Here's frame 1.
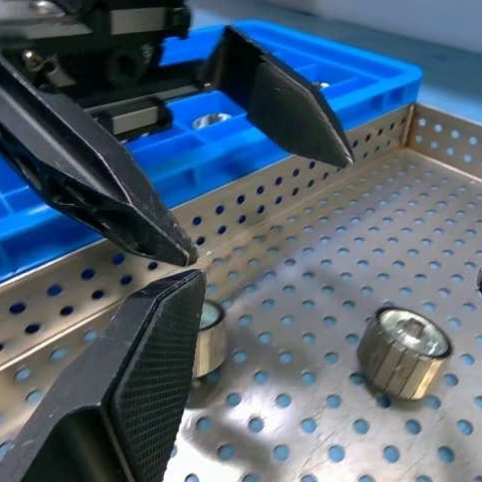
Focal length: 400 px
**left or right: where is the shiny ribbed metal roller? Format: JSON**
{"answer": "right"}

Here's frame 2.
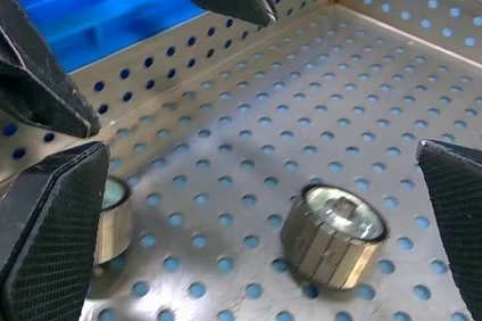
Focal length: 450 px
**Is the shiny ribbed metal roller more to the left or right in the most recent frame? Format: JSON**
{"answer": "right"}

